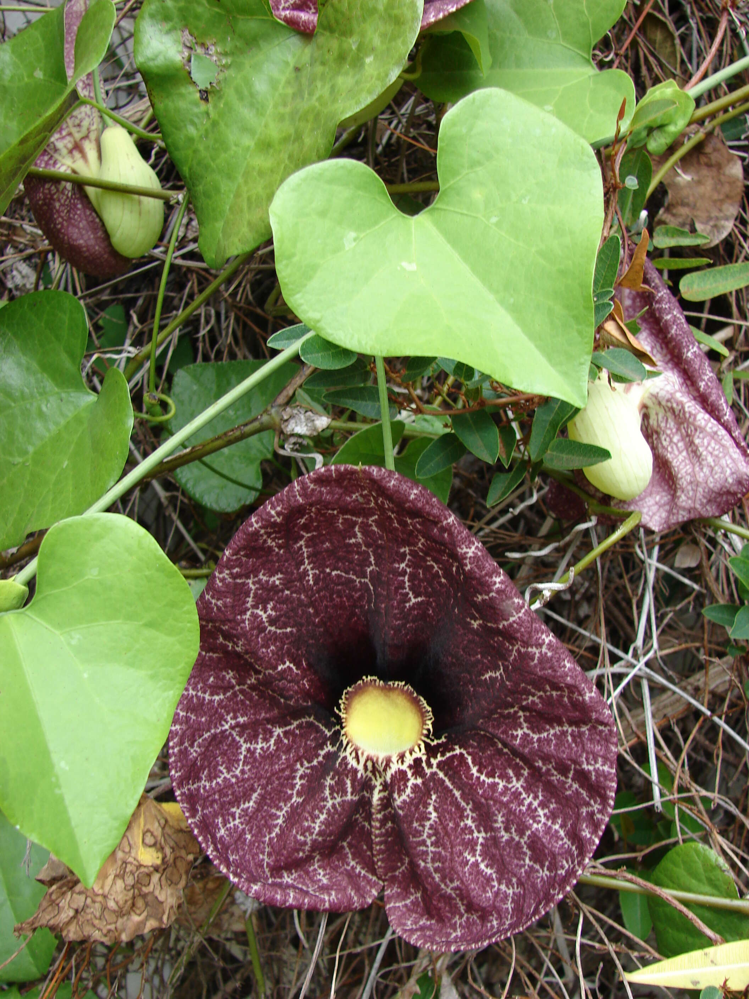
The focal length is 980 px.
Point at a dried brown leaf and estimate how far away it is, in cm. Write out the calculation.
Location: (124, 882)
Endpoints: (16, 934), (190, 832)
Span in the image = sqrt((190 - 16)**2 + (934 - 832)**2) = 202 px
True span ~ 3.9 cm
Distance = focal length * true span / span in the image = 980 * 3.9 / 202 = 18.9 cm
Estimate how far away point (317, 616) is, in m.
0.191
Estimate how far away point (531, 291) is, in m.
0.150
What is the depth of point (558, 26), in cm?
20.3
